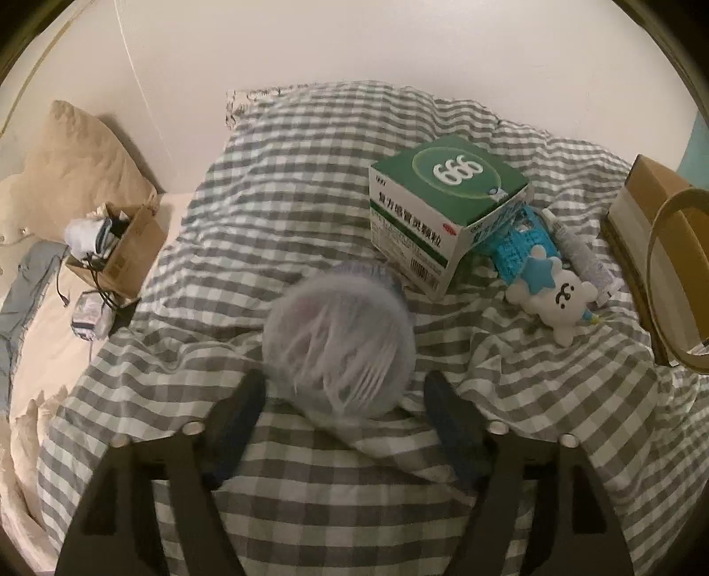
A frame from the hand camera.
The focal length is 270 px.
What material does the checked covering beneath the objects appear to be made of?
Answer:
It appears to be made of woven fabric.
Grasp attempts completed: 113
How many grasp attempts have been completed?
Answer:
113 grasp attempts.
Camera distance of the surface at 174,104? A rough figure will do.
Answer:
33cm
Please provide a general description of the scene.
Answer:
Several items rest on a rumpled checked cloth, including a medicine-style box, a small toy with a smiling face and a blurred, rounded pale object near the centre. Two dark gripper fingers extend into the view from below. A cushion and a small open box holding assorted items are visible on the left, and a brown box stands at the right edge.
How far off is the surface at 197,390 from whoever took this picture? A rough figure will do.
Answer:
11cm
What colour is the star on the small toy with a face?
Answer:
Light blue.
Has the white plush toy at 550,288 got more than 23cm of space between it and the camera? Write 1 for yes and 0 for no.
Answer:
0
